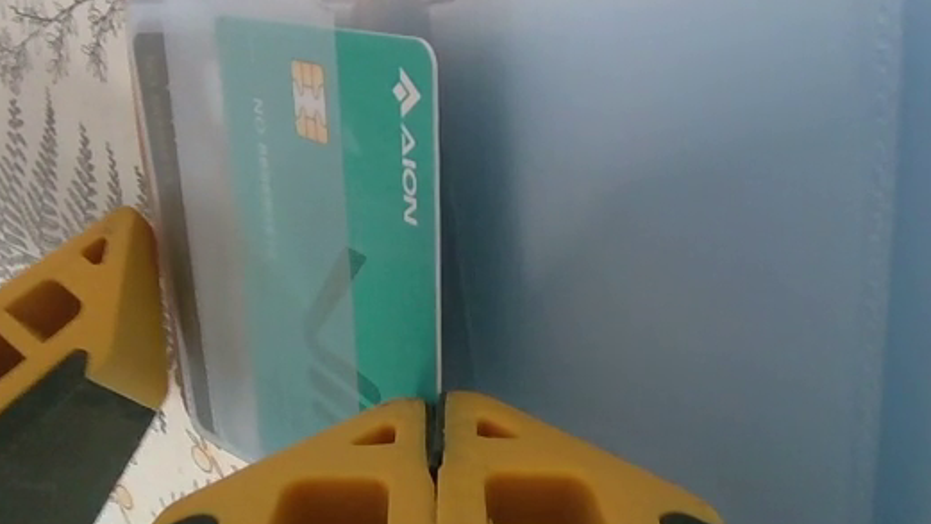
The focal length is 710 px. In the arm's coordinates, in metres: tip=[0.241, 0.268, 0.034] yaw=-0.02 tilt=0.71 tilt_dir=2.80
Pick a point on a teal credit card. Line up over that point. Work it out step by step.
Teal credit card: pixel (329, 108)
Spot straight below the gripper: (505, 383)
Gap right in the image ≈ -0.023 m
Gap up in the image ≈ 0.041 m
Image right, in the arm's axes = (cos(yaw), sin(yaw)) = (cos(-0.02), sin(-0.02)) = (1.000, -0.020)
Image up, in the arm's axes = (-sin(yaw), cos(yaw)) = (0.020, 1.000)
Move = gap right × image right + gap up × image up = -0.023 × (1.000, -0.020) + 0.041 × (0.020, 1.000) = (-0.022, 0.041) m
Target = tip + move = (0.241, 0.268) + (-0.022, 0.041) = (0.219, 0.309) m
Distance to move = √((-0.022)² + 0.041²) = 0.047 m
Lined up before moving (within 0.02 m)? 0.047 ≥ 0.02, so no
